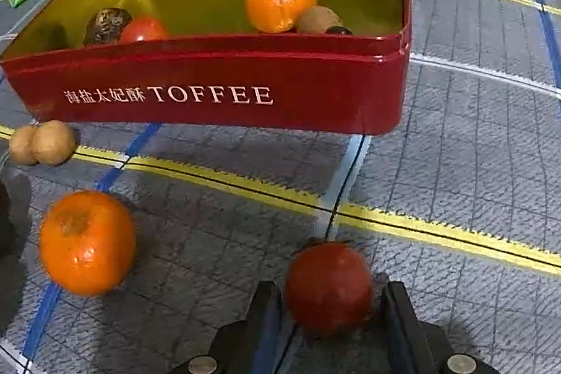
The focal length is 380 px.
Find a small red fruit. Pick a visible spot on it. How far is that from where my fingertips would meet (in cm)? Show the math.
Where the fingertips would meet: pixel (333, 300), depth ≈ 12.9 cm
Small red fruit: pixel (328, 287), depth ≈ 10.9 cm
Forward = object depth - fingertip depth = 10.9 - 12.9 = -2.0 cm
Right of the fingertips ≈ -0.2 cm
Down from the fingertips ≈ -1.0 cm
Total distance = √(forward² + right² + down²) = √((-2.0)² + (-0.2)² + (-1.0)²) = 2.2 cm
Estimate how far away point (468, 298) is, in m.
0.127
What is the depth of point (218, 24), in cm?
22.5
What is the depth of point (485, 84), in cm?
18.6
